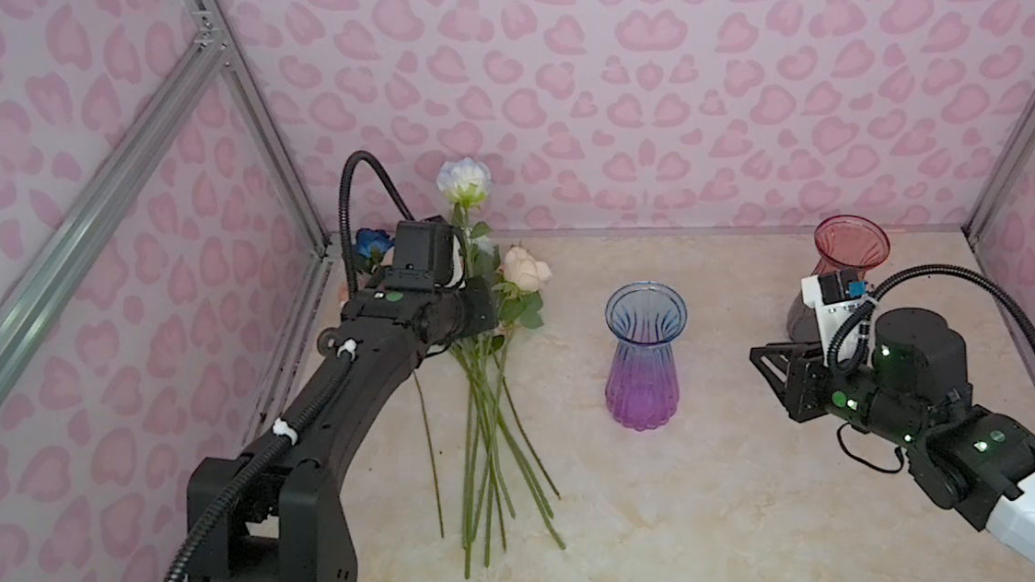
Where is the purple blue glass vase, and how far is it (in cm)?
(645, 320), 89.5 cm
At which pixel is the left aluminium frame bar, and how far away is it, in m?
(16, 293), 0.642 m
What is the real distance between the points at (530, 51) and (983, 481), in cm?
80.0
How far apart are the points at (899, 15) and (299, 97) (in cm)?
88.8
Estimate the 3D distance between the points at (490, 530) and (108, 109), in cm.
66.9
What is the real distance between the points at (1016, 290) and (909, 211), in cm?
21.9
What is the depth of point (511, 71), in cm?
102.8
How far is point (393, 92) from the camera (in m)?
1.051
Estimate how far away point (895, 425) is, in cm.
60.5
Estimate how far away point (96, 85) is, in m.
0.755
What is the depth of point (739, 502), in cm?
91.8
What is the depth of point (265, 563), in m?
0.470
